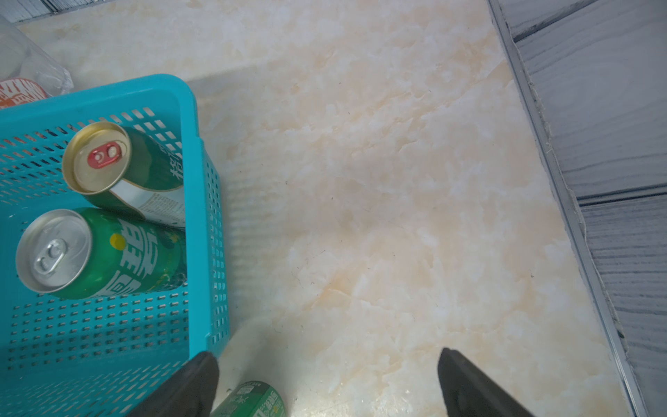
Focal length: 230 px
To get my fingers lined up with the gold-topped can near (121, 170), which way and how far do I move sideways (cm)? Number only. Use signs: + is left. 15.1
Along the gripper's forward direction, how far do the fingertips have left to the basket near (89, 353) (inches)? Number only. 4.1
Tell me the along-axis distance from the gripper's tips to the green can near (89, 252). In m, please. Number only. 0.067
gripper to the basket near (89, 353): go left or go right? left
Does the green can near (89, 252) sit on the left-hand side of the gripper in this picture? yes
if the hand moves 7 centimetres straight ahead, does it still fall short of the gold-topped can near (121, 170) yes
